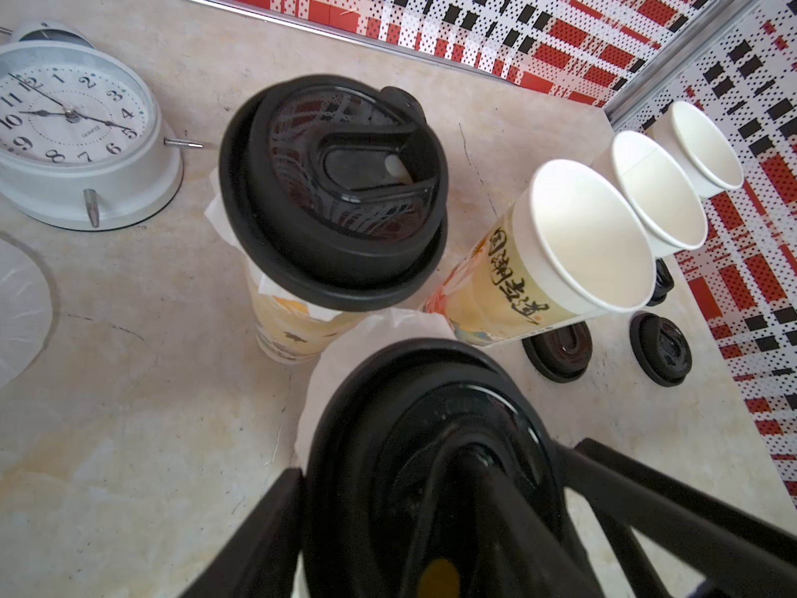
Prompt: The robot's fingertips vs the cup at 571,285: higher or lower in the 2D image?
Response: Lower.

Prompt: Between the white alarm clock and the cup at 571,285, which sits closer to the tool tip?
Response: The cup.

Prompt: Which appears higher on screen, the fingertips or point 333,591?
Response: The fingertips.

